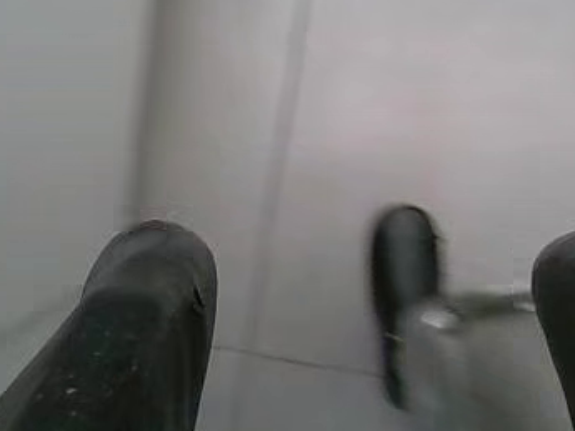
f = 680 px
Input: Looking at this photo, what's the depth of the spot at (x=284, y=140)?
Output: The depth is 62.5 cm.
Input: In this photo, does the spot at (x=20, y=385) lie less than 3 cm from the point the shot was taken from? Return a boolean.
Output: False
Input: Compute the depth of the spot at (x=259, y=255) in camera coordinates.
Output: It's about 63.9 cm away.
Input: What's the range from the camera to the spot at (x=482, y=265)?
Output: Somewhere near 62.8 cm.
